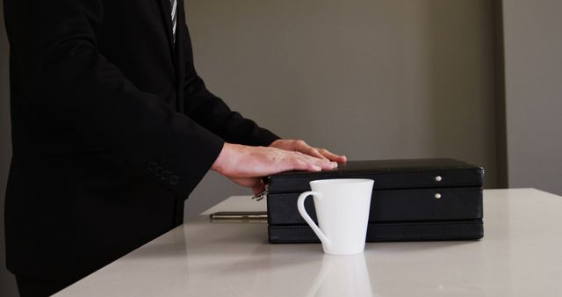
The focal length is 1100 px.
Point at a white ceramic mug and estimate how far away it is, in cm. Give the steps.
Position in the image: (340, 213)
Edge pixels: (335, 179), (344, 254)
Apparent span = sqrt((344 - 335)^2 + (254 - 179)^2) = 76 px
True span ≈ 10.6 cm
Distance from the camera = focal length * true span / apparent span = 1100 * 10.6 / 76 = 153.4 cm
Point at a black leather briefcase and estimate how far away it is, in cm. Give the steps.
Position in the image: (391, 203)
Edge pixels: (268, 205), (480, 198)
Apparent span = sqrt((480 - 268)^2 + (205 - 198)^2) = 212 px
True span ≈ 31.8 cm
Distance from the camera = focal length * true span / apparent span = 1100 * 31.8 / 212 = 165.0 cm
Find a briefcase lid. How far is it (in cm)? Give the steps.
Position in the image: (386, 175)
Edge pixels: (265, 178), (483, 171)
Apparent span = sqrt((483 - 265)^2 + (178 - 171)^2) = 218 px
True span ≈ 32.6 cm
Distance from the camera = focal length * true span / apparent span = 1100 * 32.6 / 218 = 164.5 cm
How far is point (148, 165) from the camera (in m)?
1.683
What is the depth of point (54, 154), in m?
1.867
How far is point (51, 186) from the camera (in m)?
1.854
